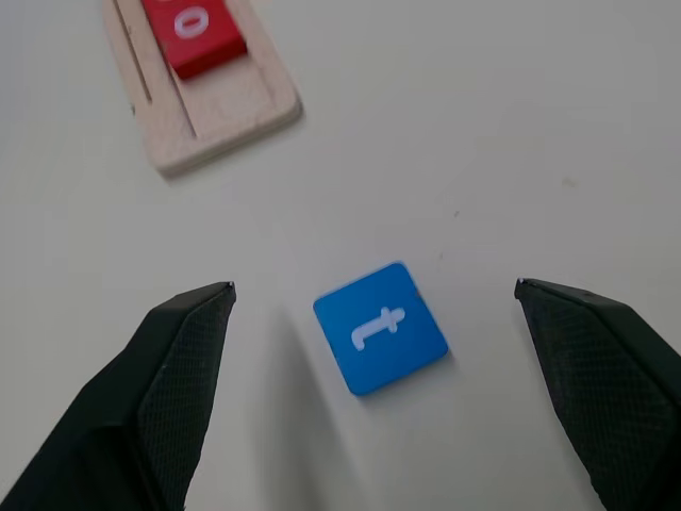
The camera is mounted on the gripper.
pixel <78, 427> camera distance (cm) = 5.6
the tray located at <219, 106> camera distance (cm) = 17.3
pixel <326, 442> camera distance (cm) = 12.1
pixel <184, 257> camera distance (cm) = 15.3
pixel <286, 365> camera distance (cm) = 12.9
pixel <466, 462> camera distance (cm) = 11.3
